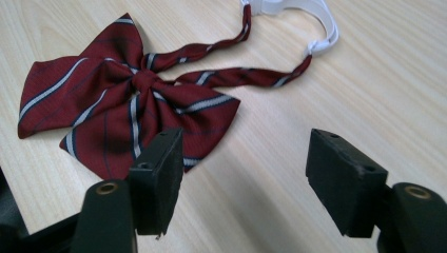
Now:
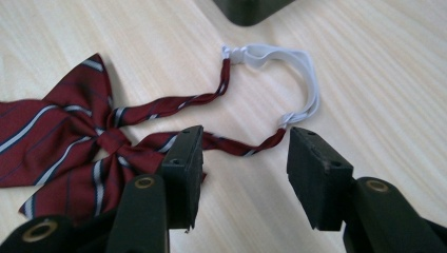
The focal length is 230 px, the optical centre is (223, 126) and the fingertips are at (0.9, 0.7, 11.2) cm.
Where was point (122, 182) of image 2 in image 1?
[158, 116]
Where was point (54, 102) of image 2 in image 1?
[89, 56]
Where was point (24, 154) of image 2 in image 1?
[63, 100]
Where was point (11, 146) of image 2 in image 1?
[50, 94]
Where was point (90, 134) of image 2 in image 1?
[124, 76]
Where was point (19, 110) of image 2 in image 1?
[56, 65]
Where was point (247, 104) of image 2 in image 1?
[269, 46]
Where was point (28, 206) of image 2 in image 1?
[69, 142]
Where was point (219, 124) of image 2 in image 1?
[246, 64]
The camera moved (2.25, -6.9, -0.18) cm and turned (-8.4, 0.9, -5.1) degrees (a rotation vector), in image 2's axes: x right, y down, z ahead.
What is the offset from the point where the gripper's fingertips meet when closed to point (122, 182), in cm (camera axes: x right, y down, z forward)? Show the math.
Match in image 1: (158, 116)
Lens distortion: small
Corrected for the turn = (158, 116) rotated by (8.4, -0.9, 5.1) degrees = (155, 76)
Parallax in y = 76 − 182 = -106 px
Pixels from centre = 76 − 126 = -50 px
Depth = (focal length × move down − pixels from centre × move ahead) ÷ parallax = (230 × (-6.9) − (-50) × (-0.18)) ÷ (-106) = (-1587 − 9) ÷ (-106) = -1596 ÷ (-106) = 15.1 cm
Right of the camera = (x − centre x) × depth ÷ focal length = (122 − 223) × 15.1 ÷ 230 = -6.6 cm
Down from the camera = (y − centre y) × depth ÷ focal length = (182 − 126) × 15.1 ÷ 230 = 3.7 cm
Offset = (right, down, depth) − fingertips = (-6.6, 3.7, 15.1) − (0.9, 0.7, 11.2) = (-7.5, 3.0, 3.9) cm
If I closed now, would that point be between the fingertips? no
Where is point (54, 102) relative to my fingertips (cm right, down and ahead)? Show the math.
Match in image 1: (89, 56)
Lens distortion: small
Corrected for the turn = (89, 56) rotated by (8.4, -0.9, 5.1) degrees = (84, 3)
Parallax in y = 3 − 102 = -99 px
Pixels from centre = 3 − 126 = -123 px
Depth = (focal length × move down − pixels from centre × move ahead) ÷ parallax = (230 × (-6.9) − (-123) × (-0.18)) ÷ (-99) = (-1587 − 22.14) ÷ (-99) = -1609.14 ÷ (-99) = 16.3 cm
Right of the camera = (x − centre x) × depth ÷ focal length = (54 − 223) × 16.3 ÷ 230 = -12.0 cm
Down from the camera = (y − centre y) × depth ÷ focal length = (102 − 126) × 16.3 ÷ 230 = -1.7 cm
Offset = (right, down, depth) − fingertips = (-12.0, -1.7, 16.3) − (0.9, 0.7, 11.2) = (-12.9, -2.4, 5.1) cm
If I closed now, would that point be between the fingertips? no
